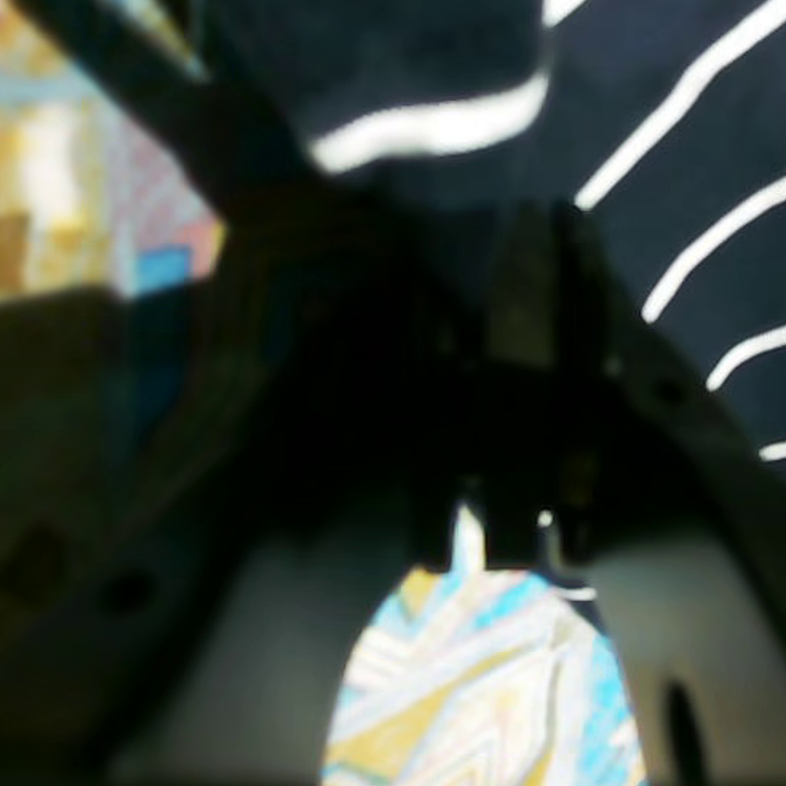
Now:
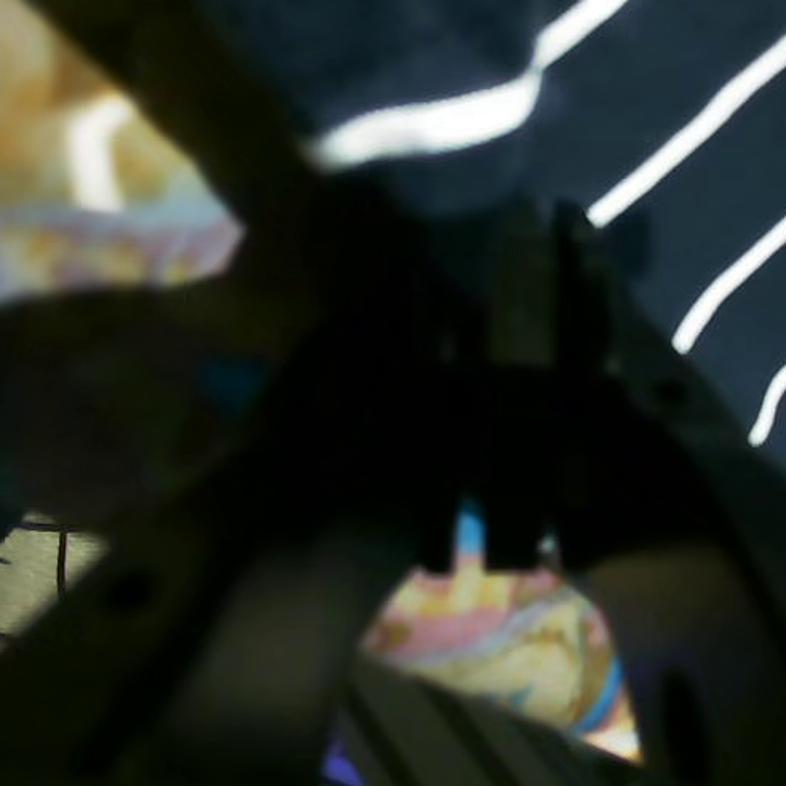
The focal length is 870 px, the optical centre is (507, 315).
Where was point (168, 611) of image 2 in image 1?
on the gripper
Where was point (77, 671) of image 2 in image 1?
on the gripper
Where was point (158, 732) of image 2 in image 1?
on the gripper
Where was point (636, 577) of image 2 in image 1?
on the gripper
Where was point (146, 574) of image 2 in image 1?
on the gripper
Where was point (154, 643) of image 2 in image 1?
on the gripper
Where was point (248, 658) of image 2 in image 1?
on the gripper
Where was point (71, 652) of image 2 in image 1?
on the gripper
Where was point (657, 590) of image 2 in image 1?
on the gripper
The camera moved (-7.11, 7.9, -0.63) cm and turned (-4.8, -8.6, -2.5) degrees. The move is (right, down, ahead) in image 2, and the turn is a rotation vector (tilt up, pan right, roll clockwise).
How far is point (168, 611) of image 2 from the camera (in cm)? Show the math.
Same point in image 1: it moves with the camera, so can't triangulate
Depth ≈ 6.2 cm
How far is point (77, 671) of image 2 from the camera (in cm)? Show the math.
Same point in image 1: it moves with the camera, so can't triangulate
Depth ≈ 5.8 cm
